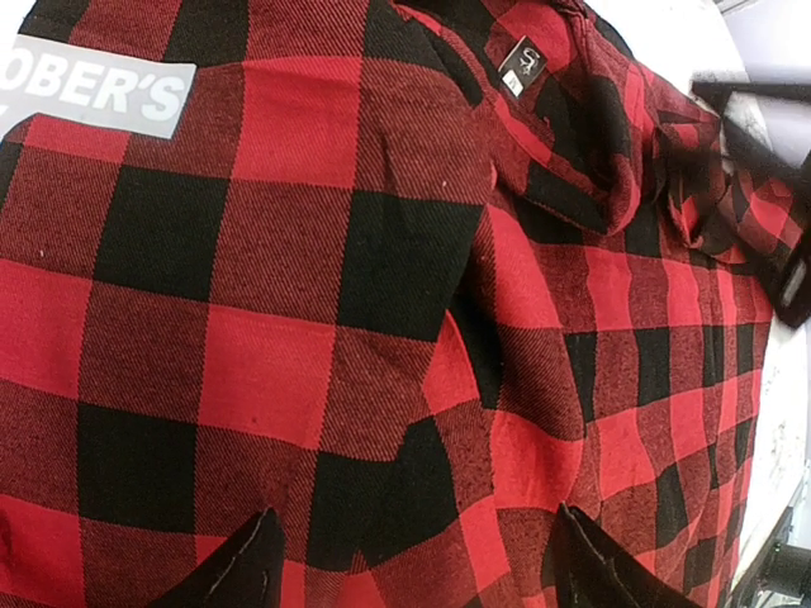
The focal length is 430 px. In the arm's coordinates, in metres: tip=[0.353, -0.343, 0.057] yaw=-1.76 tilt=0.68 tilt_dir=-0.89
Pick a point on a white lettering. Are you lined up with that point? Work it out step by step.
White lettering: at (89, 84)
Spot straight below the gripper: (376, 501)
Gap right in the image ≈ -0.096 m
Gap up in the image ≈ 0.131 m
Image right, in the arm's axes = (cos(yaw), sin(yaw)) = (cos(-1.76), sin(-1.76)) = (-0.188, -0.982)
Image up, in the arm's axes = (-sin(yaw), cos(yaw)) = (0.982, -0.188)
Move = gap right · image right + gap up · image up = -0.096 · (-0.188, -0.982) + 0.131 · (0.982, -0.188) = (0.147, 0.070) m
Goal = tip + move = (0.353, -0.343) + (0.147, 0.070) = (0.500, -0.273) m
Distance to move = √(0.147² + 0.070²) = 0.163 m
Lined up (within 0.02 m)? 0.163 ≥ 0.02, so no
